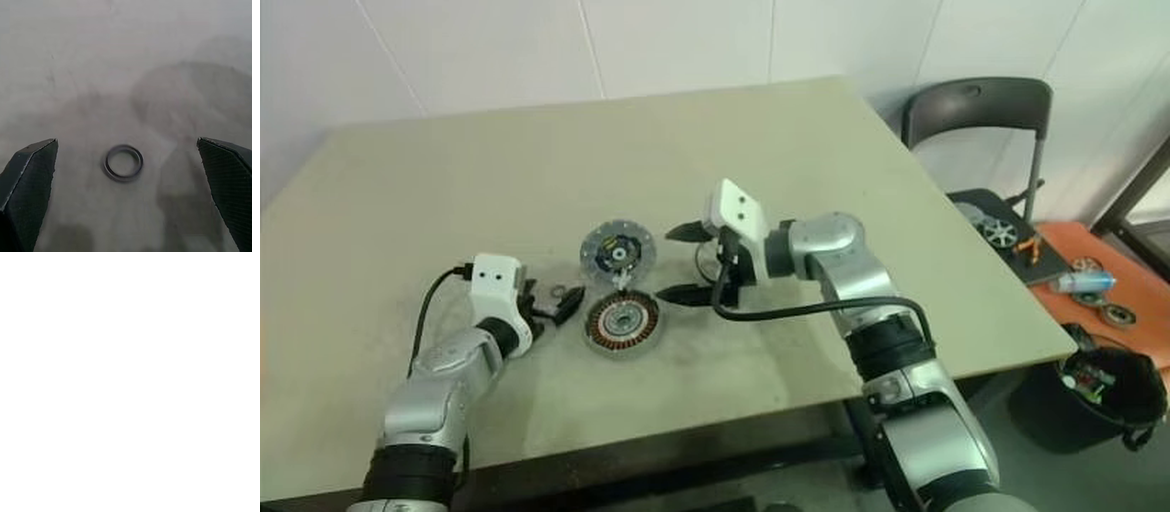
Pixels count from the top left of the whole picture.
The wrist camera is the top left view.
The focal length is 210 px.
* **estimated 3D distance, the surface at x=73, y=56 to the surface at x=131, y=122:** 7.5 cm
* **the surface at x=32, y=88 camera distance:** 13.0 cm
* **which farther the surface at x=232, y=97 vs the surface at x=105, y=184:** the surface at x=232, y=97
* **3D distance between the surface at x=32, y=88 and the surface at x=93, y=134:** 5.4 cm
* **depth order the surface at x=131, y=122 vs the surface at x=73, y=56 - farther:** the surface at x=73, y=56
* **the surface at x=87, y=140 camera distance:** 10.9 cm
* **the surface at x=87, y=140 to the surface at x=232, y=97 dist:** 10.1 cm
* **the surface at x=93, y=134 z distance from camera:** 11.2 cm
